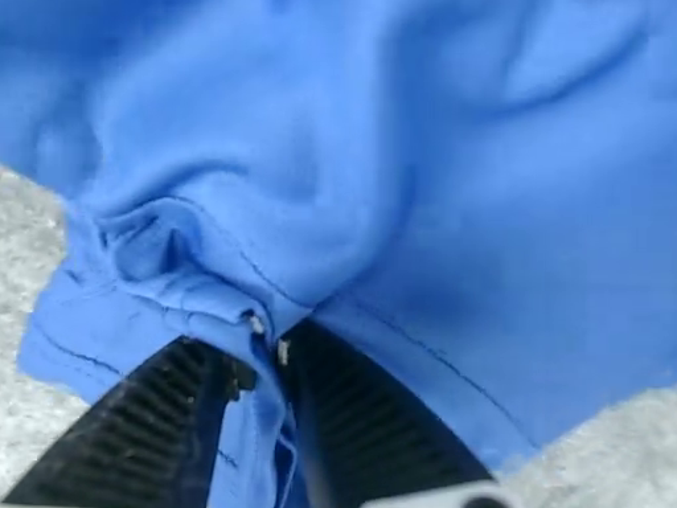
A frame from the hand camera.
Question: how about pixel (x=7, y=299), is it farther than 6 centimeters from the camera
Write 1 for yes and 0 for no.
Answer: 1

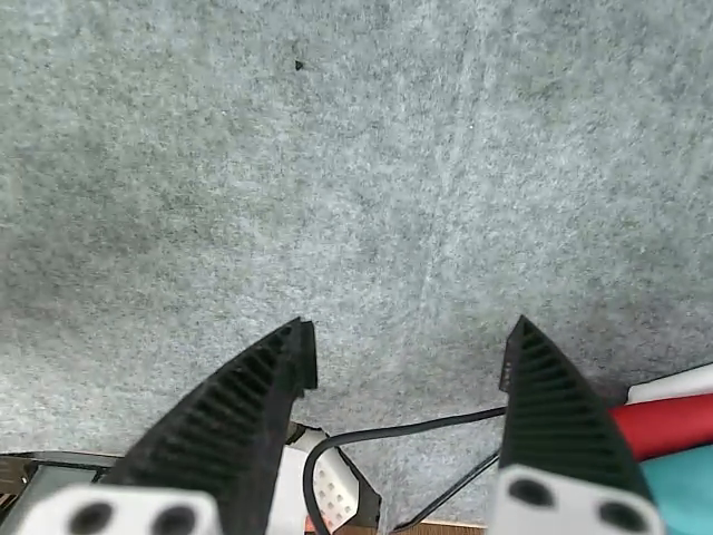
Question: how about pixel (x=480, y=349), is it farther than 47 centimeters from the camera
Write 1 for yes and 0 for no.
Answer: 0

